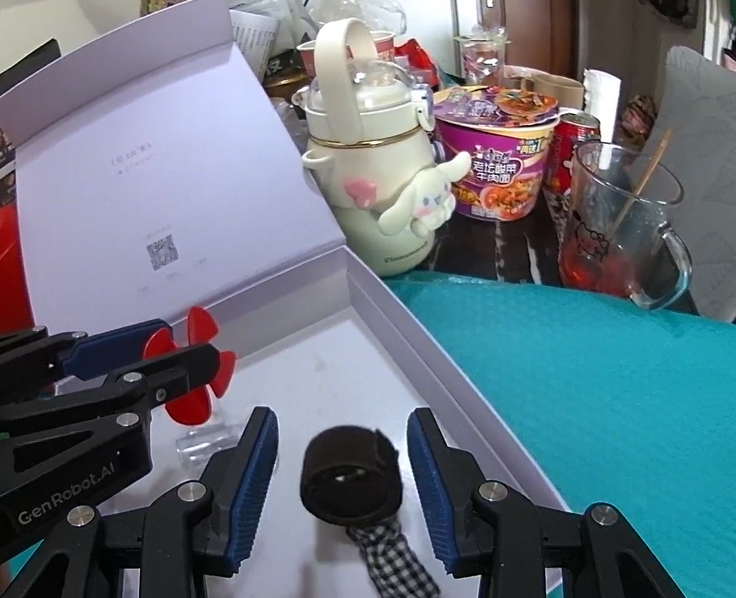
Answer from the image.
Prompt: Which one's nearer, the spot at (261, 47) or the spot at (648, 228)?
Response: the spot at (648, 228)

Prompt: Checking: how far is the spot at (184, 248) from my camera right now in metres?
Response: 0.222 m

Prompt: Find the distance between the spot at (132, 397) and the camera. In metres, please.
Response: 0.103 m

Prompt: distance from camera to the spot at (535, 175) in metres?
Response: 0.324 m

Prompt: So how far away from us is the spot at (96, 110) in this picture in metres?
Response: 0.233 m

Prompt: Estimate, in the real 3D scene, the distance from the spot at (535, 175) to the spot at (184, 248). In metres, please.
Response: 0.302 m

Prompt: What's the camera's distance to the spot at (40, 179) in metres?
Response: 0.212 m

